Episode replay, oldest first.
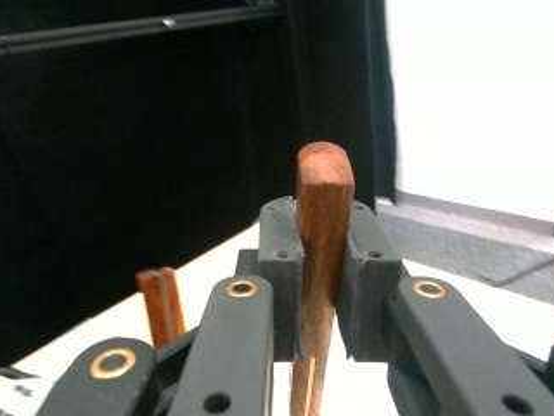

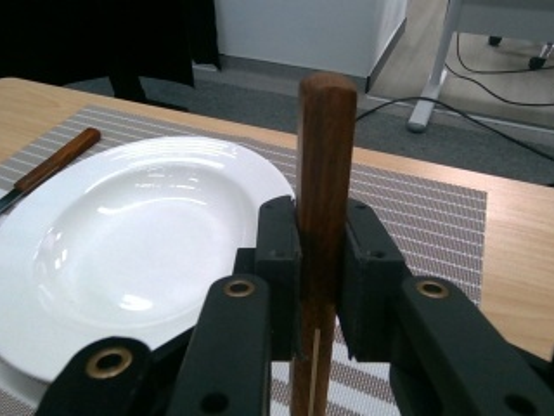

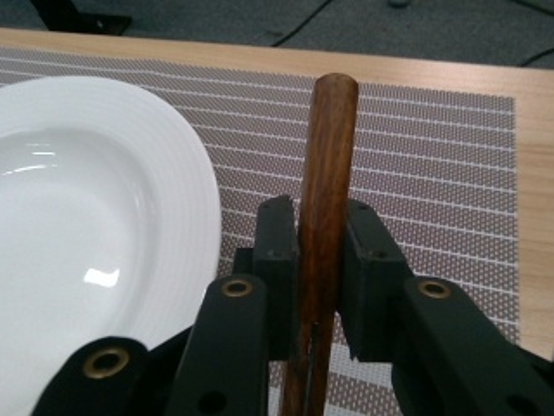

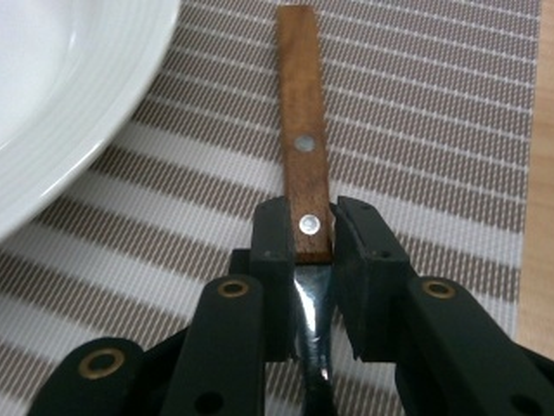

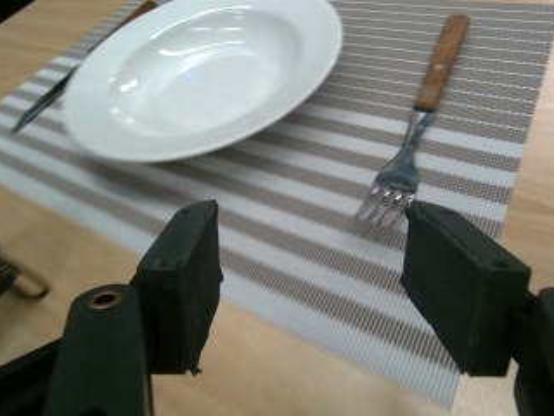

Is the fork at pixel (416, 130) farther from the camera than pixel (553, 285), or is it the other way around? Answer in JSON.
{"answer": "fork at pixel (416, 130)"}

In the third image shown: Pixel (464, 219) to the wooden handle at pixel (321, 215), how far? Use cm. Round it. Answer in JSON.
{"answer_cm": 12}

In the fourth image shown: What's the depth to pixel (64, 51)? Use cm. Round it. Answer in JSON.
{"answer_cm": 14}

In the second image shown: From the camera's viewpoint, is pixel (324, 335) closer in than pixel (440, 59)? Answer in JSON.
{"answer": true}

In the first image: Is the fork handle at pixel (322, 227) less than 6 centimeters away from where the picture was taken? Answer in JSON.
{"answer": false}

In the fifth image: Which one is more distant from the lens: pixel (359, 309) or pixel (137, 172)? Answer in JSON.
{"answer": "pixel (137, 172)"}

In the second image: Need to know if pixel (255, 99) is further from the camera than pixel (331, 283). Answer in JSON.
{"answer": true}

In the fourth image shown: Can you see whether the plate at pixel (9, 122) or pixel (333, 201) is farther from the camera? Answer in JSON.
{"answer": "plate at pixel (9, 122)"}

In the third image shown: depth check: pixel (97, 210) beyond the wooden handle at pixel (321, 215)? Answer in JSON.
{"answer": true}

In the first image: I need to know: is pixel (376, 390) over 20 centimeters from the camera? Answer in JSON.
{"answer": true}

